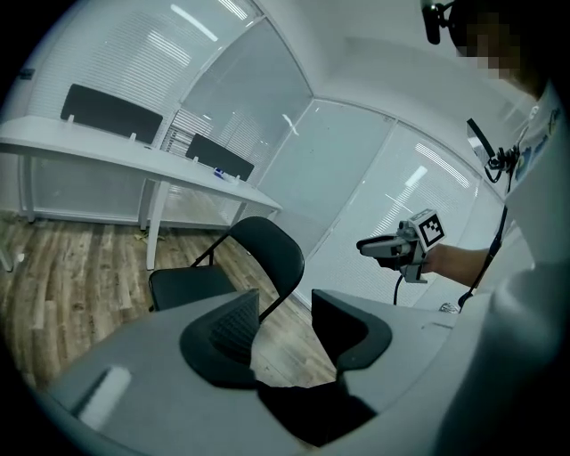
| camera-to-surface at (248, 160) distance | 4.9 feet. |
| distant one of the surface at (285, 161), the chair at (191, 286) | The surface at (285, 161). |
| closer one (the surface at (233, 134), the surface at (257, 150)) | The surface at (233, 134). |
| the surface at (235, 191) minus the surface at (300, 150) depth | -1.9 feet. |
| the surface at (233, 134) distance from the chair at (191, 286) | 4.5 feet. |
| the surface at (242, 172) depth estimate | 4.9 feet. |
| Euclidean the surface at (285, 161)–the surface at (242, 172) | 1.8 feet. |
